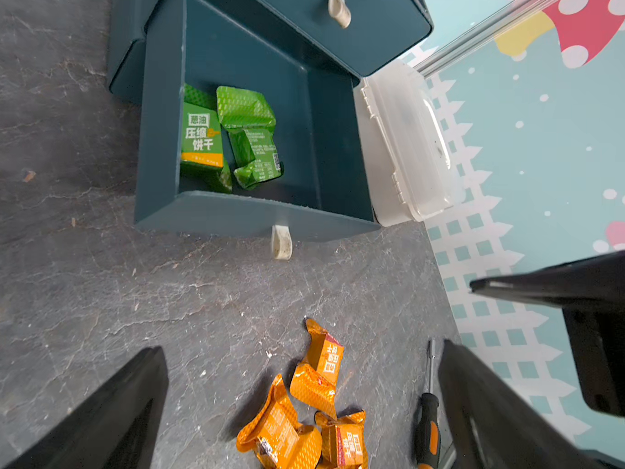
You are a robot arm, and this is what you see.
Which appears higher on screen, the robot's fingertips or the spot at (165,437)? the robot's fingertips
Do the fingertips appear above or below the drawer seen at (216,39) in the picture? below
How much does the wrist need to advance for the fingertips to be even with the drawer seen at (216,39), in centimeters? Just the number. 23.6
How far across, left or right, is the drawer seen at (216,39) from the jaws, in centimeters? left 7.1
